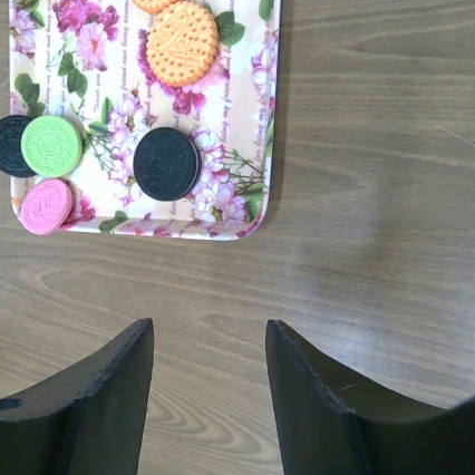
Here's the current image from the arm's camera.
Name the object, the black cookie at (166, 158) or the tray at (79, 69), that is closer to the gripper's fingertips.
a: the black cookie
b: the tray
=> a
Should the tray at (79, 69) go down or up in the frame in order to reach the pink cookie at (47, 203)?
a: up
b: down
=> b
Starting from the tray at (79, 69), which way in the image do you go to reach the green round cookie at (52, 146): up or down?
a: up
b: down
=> b
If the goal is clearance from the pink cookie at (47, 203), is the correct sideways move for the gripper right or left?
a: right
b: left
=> a
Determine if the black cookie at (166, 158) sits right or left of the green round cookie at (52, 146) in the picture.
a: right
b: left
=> a
